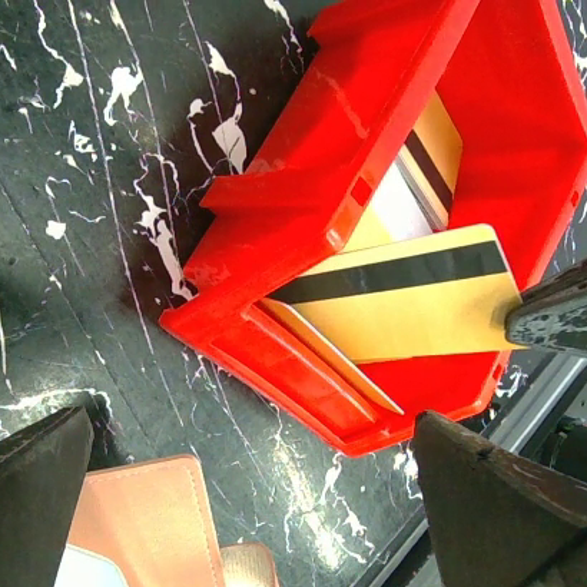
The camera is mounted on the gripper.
From one end to the other, the gold credit card at (434, 294) is roughly 71 millimeters.
The gold credit card at (434, 294) has a depth from the camera of 177 millimeters.
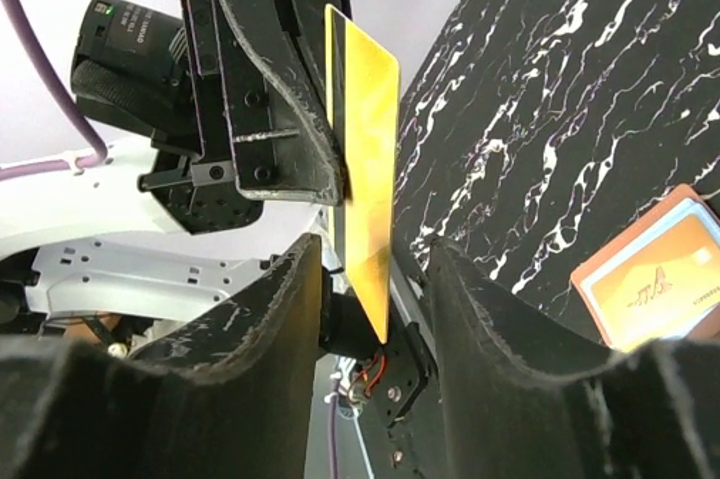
The gold credit card at (680, 276) has a depth from the camera of 335 millimeters.
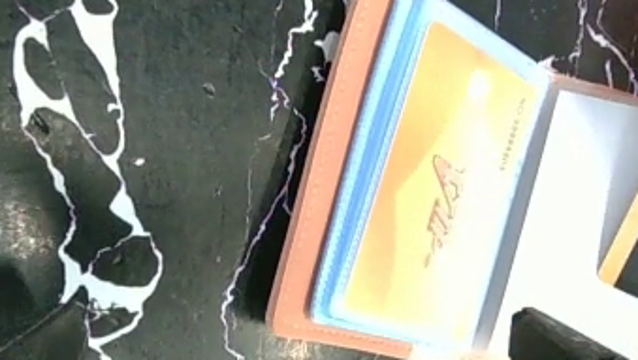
The gold credit card at (424, 259) has a depth from the camera of 217 millimeters.
